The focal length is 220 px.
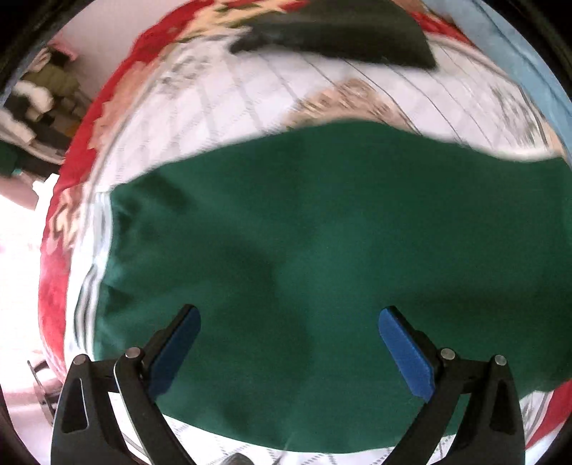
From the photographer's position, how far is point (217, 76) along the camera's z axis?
261 mm

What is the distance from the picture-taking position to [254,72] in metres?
0.254

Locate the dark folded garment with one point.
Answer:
(340, 32)

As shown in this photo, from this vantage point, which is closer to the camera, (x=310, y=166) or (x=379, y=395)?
(x=379, y=395)

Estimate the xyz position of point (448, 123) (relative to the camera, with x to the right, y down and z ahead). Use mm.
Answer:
(205, -151, 191)

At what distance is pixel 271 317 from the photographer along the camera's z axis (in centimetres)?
16.0

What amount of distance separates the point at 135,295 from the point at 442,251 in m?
0.292

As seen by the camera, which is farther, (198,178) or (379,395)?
(198,178)

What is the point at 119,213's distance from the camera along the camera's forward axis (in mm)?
221

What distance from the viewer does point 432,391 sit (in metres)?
0.049

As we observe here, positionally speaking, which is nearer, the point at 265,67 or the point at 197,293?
the point at 197,293

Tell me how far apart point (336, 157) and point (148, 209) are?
204 millimetres

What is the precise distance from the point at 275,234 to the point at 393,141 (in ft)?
0.448

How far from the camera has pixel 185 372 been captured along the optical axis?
0.153 m

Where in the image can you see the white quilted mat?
(222, 104)

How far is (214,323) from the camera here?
16.5 cm

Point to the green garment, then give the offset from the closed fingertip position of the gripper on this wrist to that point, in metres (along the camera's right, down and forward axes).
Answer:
(321, 250), offset (0.026, -0.028, 0.033)

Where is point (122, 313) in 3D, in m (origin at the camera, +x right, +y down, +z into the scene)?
(-0.185, 0.080, 0.185)

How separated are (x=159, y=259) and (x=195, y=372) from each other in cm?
11.4

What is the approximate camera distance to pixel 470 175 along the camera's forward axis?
14.6 cm
